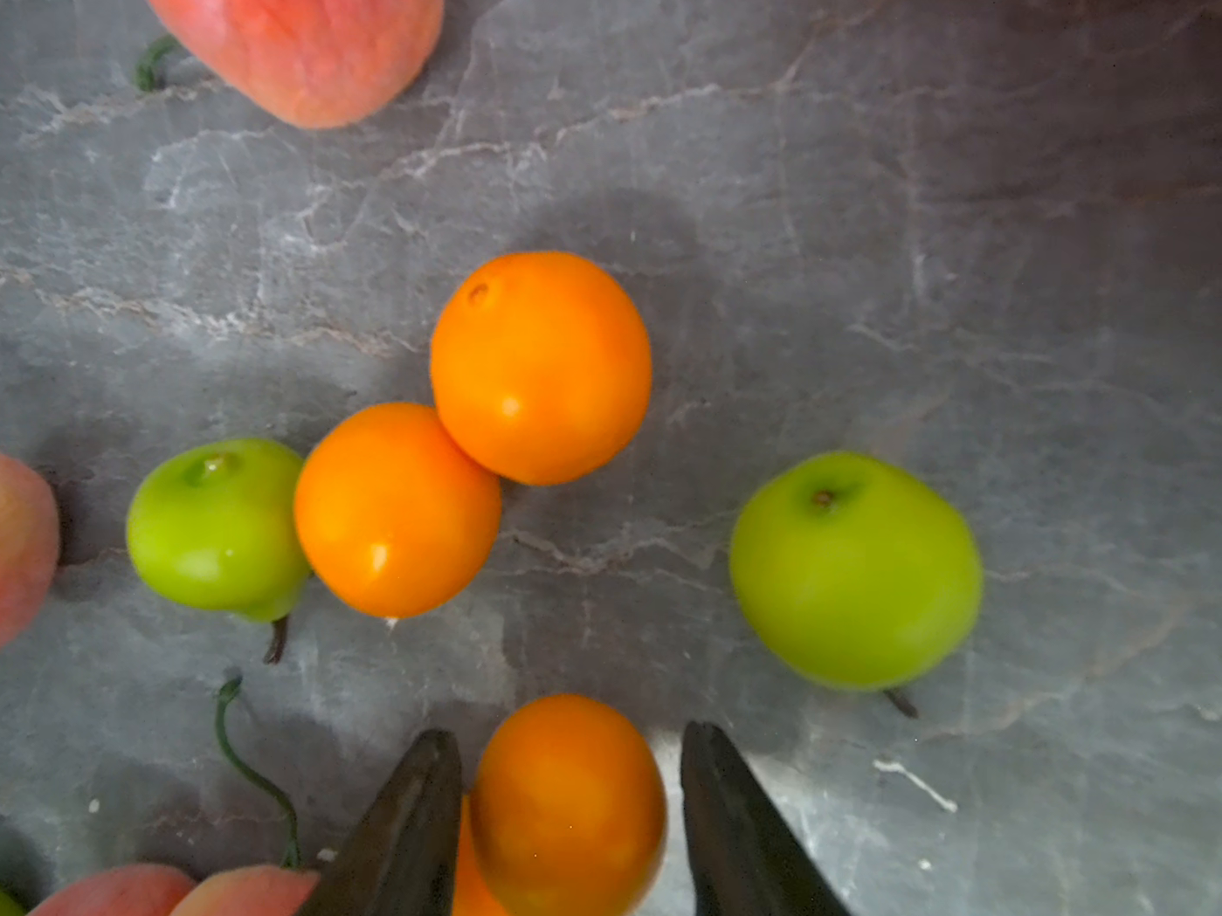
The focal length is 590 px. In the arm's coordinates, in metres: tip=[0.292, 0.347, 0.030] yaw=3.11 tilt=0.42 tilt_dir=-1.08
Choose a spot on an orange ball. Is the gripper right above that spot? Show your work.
Orange ball: pixel (542, 342)
Spot straight below the gripper: (561, 757)
Error right in the image ≈ 0.000 m
Error up in the image ≈ 0.062 m
Image right, in the arm's axes = (cos(yaw), sin(yaw)) = (cos(3.11), sin(3.11)) = (-1.000, 0.032)
Image up, in the arm's axes = (-sin(yaw), cos(yaw)) = (-0.032, -1.000)
Move = error right × image right + error up × image up = 0.000 × (-1.000, 0.032) + 0.062 × (-0.032, -1.000) = (-0.002, -0.062) m
Goal = tip + move = (0.292, 0.347) + (-0.002, -0.062) = (0.290, 0.285) m
Distance to move = √((-0.002)² + (-0.062)²) = 0.062 m
Lined up (within 0.02 m)? 0.062 ≥ 0.02, so no
